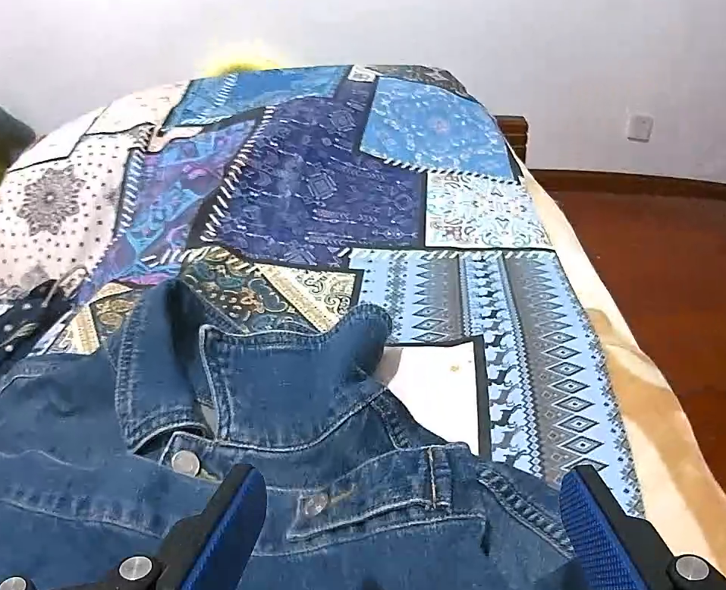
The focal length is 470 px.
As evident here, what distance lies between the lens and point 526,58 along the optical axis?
1.23 m

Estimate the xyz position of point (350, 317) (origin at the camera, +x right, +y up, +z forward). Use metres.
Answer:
(-0.008, -0.014, 0.290)

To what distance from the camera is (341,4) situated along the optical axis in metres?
1.16

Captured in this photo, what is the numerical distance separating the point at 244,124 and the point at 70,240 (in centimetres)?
26.8

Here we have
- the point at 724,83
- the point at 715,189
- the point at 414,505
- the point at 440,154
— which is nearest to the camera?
the point at 414,505

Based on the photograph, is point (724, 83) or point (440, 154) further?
point (724, 83)

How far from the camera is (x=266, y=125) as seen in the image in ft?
1.68

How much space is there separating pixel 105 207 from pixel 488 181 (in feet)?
1.60

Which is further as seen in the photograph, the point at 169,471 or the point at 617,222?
the point at 617,222

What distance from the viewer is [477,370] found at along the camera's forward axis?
291 mm

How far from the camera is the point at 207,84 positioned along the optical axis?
68.2 cm

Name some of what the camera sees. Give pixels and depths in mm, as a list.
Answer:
- patchwork bedspread [341, 194]: 495 mm

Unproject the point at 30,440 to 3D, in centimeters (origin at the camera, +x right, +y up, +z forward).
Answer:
(-23.8, -9.1, 25.7)

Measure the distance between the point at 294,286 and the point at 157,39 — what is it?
127.3 cm

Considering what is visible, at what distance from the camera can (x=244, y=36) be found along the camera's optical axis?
4.004 feet

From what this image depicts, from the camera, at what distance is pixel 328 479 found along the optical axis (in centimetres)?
23.0

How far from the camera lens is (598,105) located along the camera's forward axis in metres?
1.31

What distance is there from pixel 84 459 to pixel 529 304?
1.105 feet
